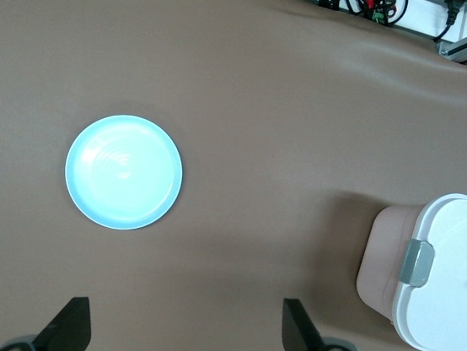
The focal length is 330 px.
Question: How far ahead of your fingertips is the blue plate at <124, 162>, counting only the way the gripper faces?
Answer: 0.387 m in the pointing direction.

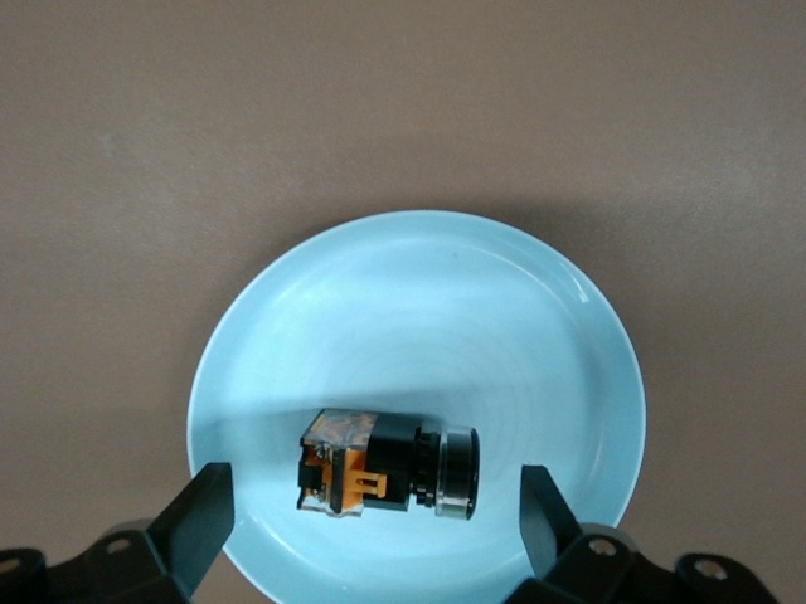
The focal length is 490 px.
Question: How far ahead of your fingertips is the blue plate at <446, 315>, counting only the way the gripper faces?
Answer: 0.048 m in the pointing direction.

